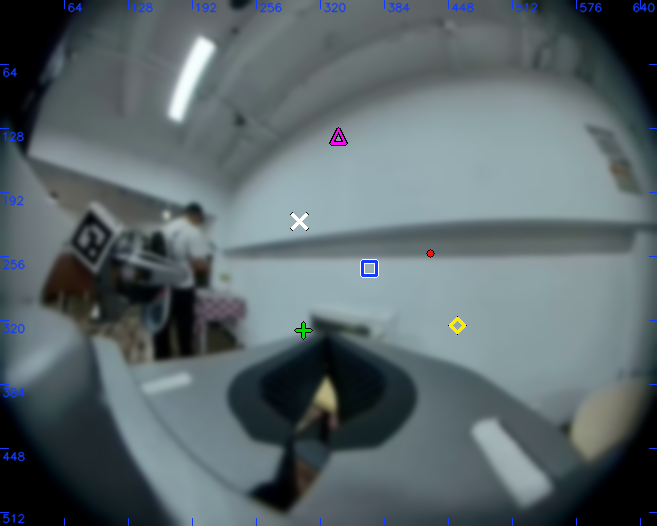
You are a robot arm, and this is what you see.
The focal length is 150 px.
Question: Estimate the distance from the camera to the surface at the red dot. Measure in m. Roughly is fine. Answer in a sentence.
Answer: I'd say 0.84 m.

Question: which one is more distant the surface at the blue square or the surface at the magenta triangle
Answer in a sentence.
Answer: The surface at the magenta triangle sits farther back.

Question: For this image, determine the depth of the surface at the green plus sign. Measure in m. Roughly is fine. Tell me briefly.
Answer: 1.31 m or so.

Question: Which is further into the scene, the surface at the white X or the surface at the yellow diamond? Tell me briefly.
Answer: The surface at the white X.

